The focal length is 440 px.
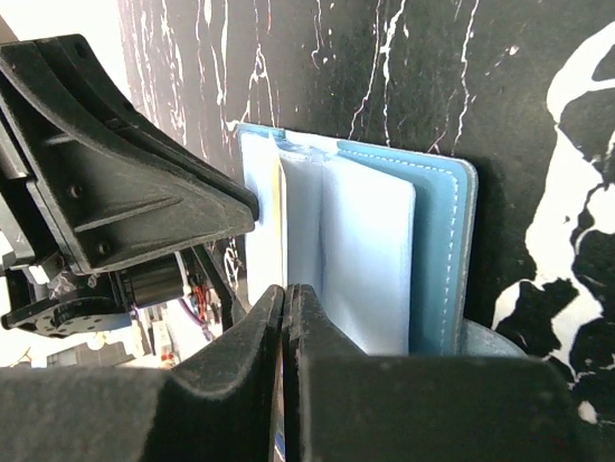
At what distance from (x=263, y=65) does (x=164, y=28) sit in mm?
184

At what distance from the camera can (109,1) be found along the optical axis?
0.530 m

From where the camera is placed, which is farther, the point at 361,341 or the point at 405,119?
the point at 361,341

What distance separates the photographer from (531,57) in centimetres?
8.4

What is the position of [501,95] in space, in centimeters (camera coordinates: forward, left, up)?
(9.2, -4.1, 2.8)

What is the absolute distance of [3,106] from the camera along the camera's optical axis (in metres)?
0.167

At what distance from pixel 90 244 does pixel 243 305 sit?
0.132 meters

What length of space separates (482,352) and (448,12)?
81 millimetres

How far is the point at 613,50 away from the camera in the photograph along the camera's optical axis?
7.2 centimetres

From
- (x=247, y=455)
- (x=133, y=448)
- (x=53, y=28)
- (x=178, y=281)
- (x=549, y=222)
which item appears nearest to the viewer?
(x=133, y=448)

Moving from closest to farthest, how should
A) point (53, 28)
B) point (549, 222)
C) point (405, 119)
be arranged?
point (549, 222)
point (405, 119)
point (53, 28)

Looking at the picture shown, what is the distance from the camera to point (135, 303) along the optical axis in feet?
1.285

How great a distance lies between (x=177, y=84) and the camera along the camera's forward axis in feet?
1.106

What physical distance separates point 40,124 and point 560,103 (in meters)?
0.184

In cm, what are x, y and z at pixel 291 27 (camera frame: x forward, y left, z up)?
(16.3, 0.6, 7.5)

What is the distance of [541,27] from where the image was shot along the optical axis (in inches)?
3.20

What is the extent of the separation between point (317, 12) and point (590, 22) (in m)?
0.093

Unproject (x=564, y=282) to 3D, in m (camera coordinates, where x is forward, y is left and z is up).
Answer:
(0.088, -0.052, -0.010)

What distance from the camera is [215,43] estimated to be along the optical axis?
24.2cm

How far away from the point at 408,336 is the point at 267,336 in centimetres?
4.3

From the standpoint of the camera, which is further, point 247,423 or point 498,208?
point 498,208

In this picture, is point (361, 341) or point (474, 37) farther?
point (361, 341)

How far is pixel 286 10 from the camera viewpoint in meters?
0.164
